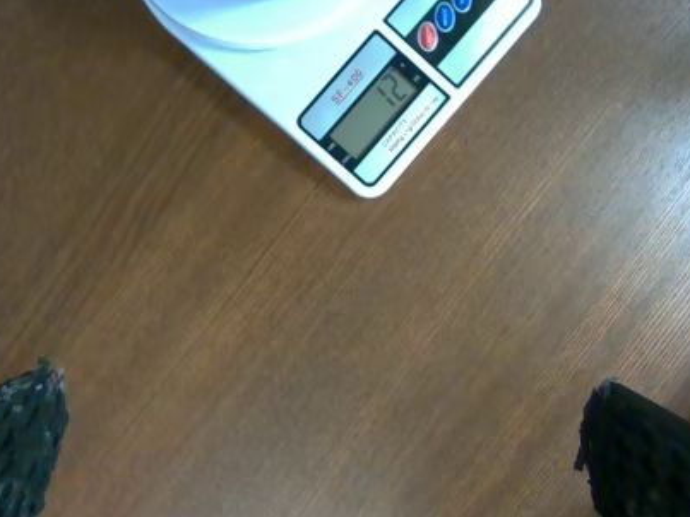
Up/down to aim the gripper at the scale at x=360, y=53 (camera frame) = Up.
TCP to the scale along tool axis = 23.9 centimetres.
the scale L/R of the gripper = Right.
